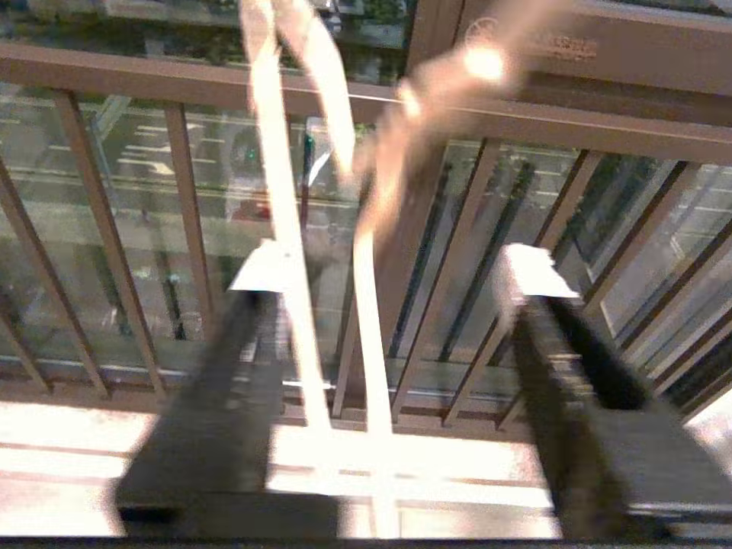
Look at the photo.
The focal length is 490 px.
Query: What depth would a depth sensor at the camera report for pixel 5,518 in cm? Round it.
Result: 111
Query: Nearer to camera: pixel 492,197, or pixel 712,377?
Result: pixel 492,197
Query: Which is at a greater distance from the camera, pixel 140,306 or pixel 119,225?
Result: pixel 140,306
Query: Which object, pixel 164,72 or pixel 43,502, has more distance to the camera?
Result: pixel 43,502
